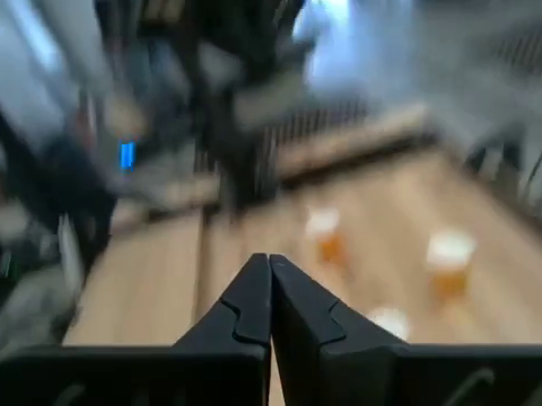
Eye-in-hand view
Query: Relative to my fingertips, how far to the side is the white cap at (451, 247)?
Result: Right by 9.1 in.
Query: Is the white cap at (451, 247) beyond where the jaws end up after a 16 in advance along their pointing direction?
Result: No.
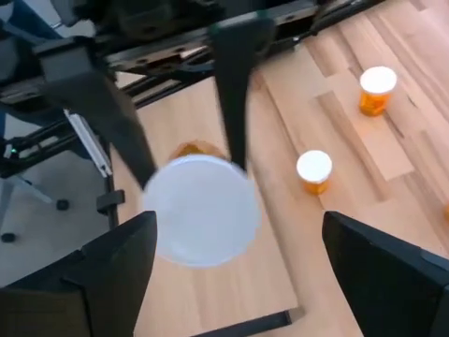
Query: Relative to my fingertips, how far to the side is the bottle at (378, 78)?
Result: Right by 8.5 in.
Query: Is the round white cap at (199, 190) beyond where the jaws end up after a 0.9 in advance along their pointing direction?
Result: No.
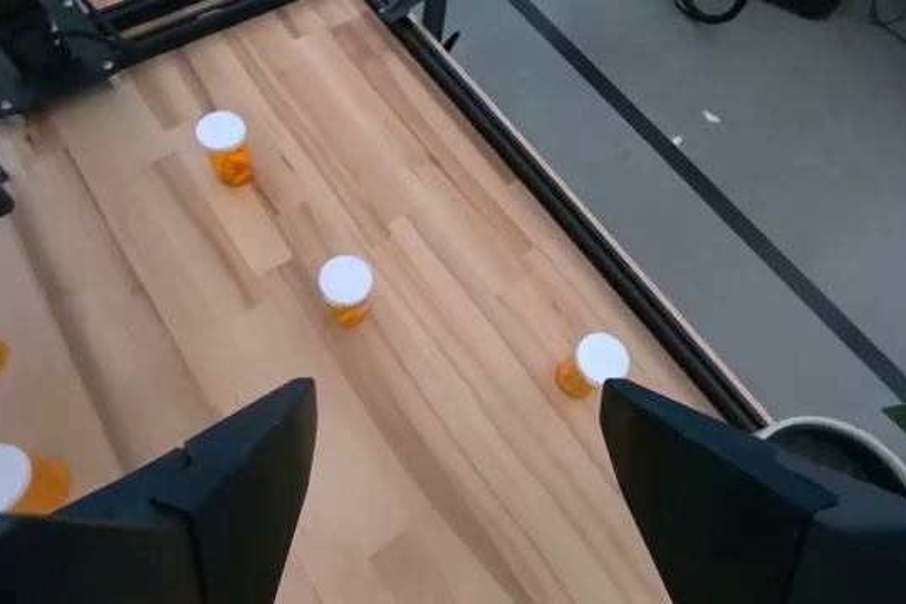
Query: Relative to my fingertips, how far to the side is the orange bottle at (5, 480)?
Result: Left by 10.7 in.
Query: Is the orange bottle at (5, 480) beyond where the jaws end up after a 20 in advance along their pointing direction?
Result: No.
